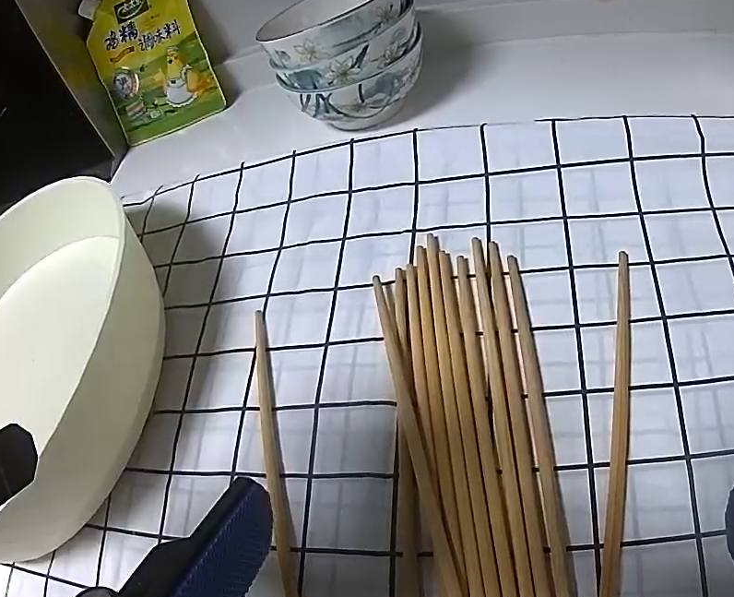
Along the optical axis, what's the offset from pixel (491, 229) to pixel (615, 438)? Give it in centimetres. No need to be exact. -10 centimetres
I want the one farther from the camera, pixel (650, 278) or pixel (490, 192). Pixel (490, 192)
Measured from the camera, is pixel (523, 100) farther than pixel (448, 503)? Yes
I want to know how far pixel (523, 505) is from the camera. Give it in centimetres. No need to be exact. 24 centimetres
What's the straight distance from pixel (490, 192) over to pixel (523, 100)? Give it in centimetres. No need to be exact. 11 centimetres
